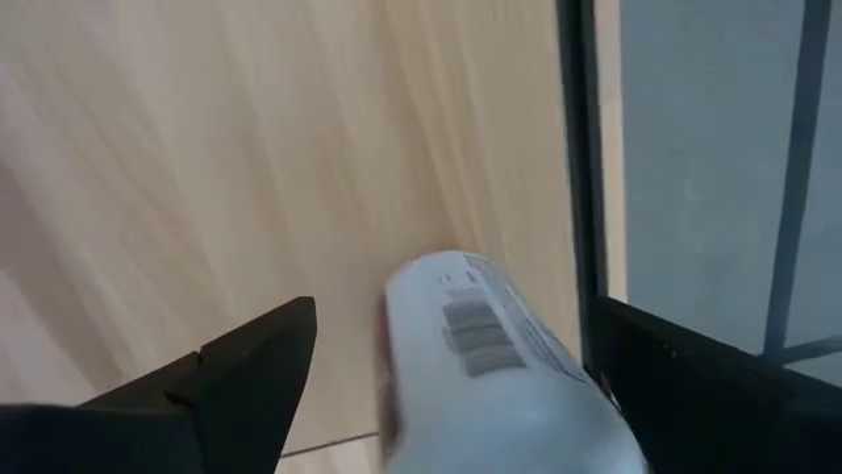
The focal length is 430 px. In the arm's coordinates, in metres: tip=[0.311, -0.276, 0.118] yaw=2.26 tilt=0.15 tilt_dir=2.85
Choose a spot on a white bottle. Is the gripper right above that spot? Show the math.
White bottle: at (495, 407)
Spot straight below the gripper: (421, 235)
Offset right in the image ≈ 0.004 m
Offset up in the image ≈ -0.015 m
Image right, in the arm's axes = (cos(yaw), sin(yaw)) = (cos(2.26), sin(2.26)) = (-0.636, 0.772)
Image up, in the arm's axes = (-sin(yaw), cos(yaw)) = (-0.772, -0.636)
Move = offset right · image right + offset up · image up = 0.004 · (-0.636, 0.772) + (-0.015) · (-0.772, -0.636) = (0.009, 0.013) m
Goal = tip + move = (0.311, -0.276) + (0.009, 0.013) = (0.320, -0.263) m
Distance to move = √(0.009² + 0.013²) = 0.016 m
Lined up (within 0.02 m)? 0.016 < 0.02, so yes
